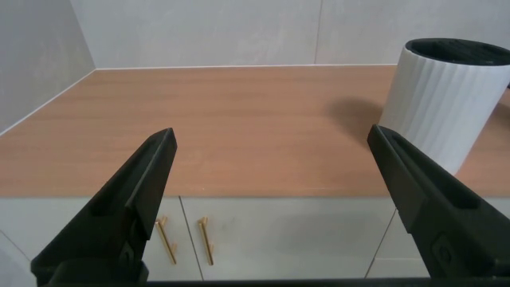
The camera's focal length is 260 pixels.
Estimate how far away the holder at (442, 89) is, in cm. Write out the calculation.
Actual size ≈ 13.7 cm
Edge pixels: (397, 64), (488, 116)
Size in pixels = √((488 − 397)² + (116 − 64)²) = 105 px
Depth = focal length × actual size ÷ size in pixels = 260 × 13.7 ÷ 105 = 33.9 cm
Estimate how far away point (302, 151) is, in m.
0.458
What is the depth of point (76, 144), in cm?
49.0
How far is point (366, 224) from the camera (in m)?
0.457
